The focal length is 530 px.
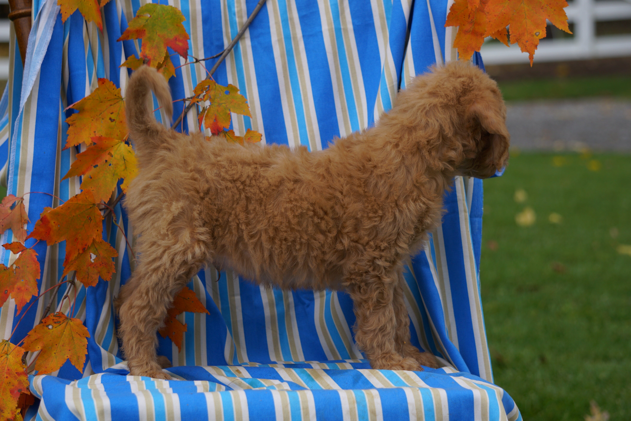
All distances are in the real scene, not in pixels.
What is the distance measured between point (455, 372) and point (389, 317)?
40 cm

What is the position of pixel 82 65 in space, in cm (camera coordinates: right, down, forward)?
(-100, -62, 229)

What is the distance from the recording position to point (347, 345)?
8.19 feet

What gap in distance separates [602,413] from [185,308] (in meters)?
2.31

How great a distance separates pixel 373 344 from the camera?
2.03 meters

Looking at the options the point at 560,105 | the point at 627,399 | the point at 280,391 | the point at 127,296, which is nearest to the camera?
the point at 280,391

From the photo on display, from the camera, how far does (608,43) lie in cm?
1399

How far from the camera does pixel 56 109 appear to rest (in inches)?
88.4

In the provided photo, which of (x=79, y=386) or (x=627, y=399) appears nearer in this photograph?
(x=79, y=386)

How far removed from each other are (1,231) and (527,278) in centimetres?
397

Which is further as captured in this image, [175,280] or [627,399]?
[627,399]

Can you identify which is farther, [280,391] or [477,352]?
[477,352]

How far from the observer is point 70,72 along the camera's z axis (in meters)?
2.29

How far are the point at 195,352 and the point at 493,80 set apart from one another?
68.4 inches

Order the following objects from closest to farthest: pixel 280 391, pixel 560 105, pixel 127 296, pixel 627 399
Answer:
pixel 280 391, pixel 127 296, pixel 627 399, pixel 560 105

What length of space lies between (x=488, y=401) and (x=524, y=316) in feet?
8.09

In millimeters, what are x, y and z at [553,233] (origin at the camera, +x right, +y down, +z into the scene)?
(2438, 237, 5473)

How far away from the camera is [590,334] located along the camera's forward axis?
3.78 m

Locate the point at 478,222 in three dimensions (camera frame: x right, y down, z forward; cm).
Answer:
(75, 5, 246)

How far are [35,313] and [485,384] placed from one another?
177 cm

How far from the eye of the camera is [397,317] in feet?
7.22

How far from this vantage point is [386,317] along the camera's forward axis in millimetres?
2016

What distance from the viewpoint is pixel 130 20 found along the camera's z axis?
2.40m
